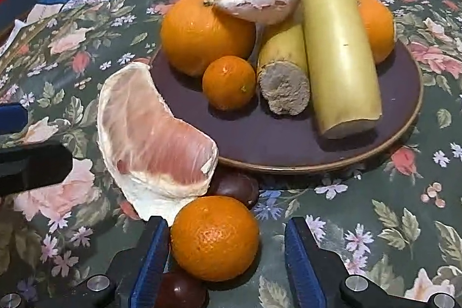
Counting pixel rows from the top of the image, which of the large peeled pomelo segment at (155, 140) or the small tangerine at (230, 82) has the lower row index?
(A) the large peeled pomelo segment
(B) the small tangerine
(B) the small tangerine
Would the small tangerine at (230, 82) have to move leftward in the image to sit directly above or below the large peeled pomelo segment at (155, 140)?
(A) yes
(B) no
(A) yes
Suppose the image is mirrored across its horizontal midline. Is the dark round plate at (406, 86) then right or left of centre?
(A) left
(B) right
(B) right
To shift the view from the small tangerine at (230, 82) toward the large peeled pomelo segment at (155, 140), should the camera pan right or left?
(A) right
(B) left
(B) left
